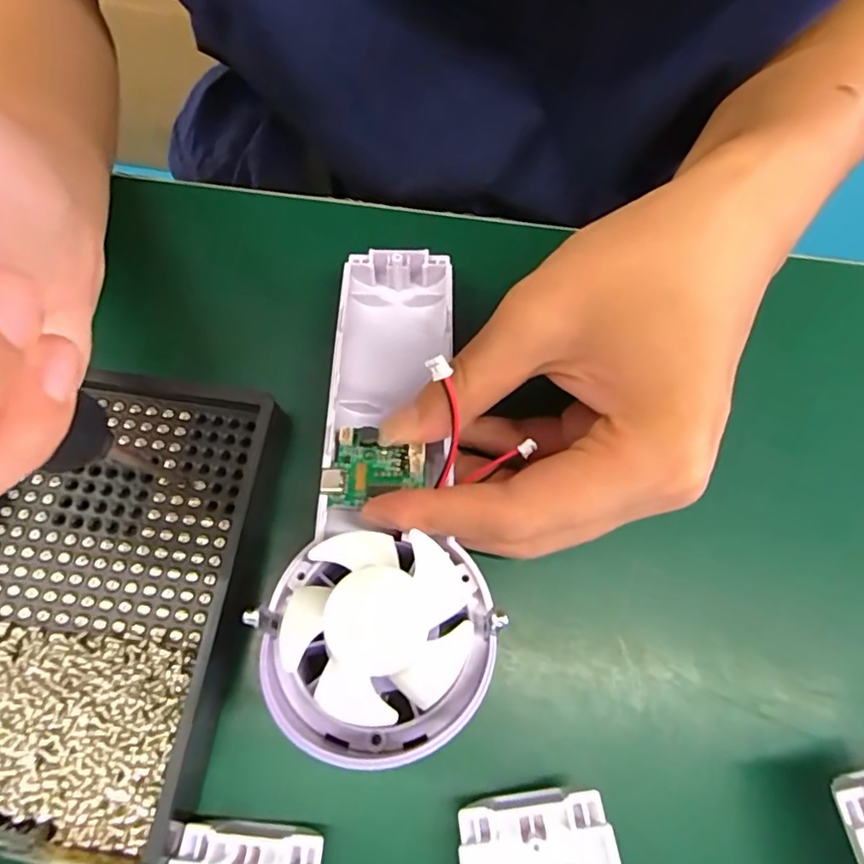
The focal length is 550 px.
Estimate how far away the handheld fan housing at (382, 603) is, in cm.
18.3
